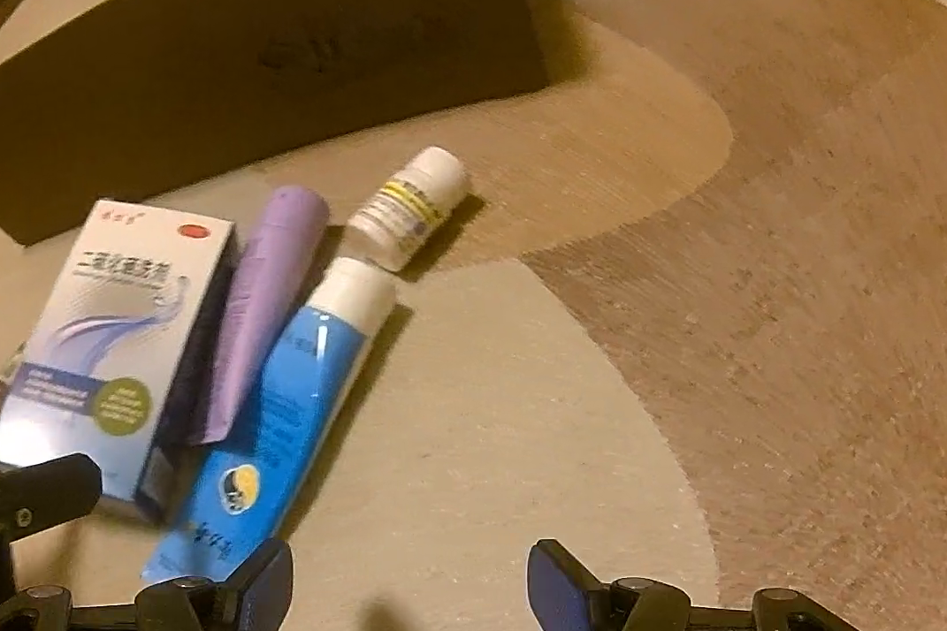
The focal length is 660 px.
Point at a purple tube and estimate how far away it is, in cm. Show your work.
Position in the image: (262, 315)
Endpoints: (226, 306), (281, 330)
Apparent span = sqrt((281 - 226)**2 + (330 - 306)**2) = 60 px
Actual span ~ 2.3 cm
Depth = focal length * actual span / apparent span = 660 * 2.3 / 60 = 25.3 cm
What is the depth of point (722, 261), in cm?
21.3
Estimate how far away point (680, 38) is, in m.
0.272
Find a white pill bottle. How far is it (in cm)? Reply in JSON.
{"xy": [411, 204], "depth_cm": 23.8}
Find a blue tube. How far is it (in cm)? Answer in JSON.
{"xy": [278, 420], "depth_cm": 22.5}
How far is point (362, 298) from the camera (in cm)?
22.9
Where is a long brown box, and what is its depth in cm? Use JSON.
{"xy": [253, 58], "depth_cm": 26.5}
